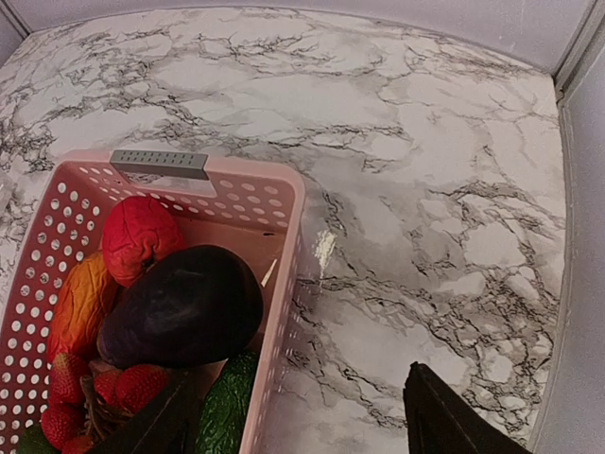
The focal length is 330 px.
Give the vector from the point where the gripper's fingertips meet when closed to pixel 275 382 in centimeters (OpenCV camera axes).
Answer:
(-1.5, 6.2, 12.2)

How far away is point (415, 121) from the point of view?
11.23 inches

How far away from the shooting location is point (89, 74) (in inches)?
15.60

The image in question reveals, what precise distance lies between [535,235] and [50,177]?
0.409 metres

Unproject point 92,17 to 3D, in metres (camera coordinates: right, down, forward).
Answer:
(-0.422, -0.431, 0.493)

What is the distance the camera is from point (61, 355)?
0.180m

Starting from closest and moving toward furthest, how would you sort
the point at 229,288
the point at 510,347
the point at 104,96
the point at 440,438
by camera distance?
the point at 440,438 → the point at 229,288 → the point at 510,347 → the point at 104,96

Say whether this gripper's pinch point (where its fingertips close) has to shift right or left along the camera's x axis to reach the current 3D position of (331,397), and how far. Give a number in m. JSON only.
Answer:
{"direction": "right", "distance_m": 0.025}

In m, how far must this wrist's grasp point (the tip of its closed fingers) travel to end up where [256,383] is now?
0.057

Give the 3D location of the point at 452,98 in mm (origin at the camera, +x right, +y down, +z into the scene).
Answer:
(162, -129, 292)

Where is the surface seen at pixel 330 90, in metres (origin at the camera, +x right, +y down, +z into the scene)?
(0.036, -0.136, 0.311)

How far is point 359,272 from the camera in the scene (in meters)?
0.240

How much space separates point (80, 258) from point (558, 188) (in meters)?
0.452

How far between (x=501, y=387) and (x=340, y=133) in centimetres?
25.4

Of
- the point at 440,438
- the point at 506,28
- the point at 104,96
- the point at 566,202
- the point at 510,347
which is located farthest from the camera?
the point at 104,96

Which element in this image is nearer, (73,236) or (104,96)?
(73,236)

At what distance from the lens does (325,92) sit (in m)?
0.311

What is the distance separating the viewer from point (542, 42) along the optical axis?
0.285m

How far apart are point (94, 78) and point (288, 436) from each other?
0.509m

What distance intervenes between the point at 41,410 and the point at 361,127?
39.4 centimetres

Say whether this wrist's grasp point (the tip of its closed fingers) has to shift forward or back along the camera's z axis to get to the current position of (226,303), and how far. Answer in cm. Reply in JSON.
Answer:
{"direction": "forward", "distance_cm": 8.1}

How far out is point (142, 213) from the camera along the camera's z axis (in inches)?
8.39

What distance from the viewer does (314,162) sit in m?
0.280

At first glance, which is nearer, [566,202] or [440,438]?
[440,438]

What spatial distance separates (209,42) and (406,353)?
41.5 cm

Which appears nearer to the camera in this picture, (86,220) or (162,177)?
(162,177)

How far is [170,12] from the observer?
1.402 feet
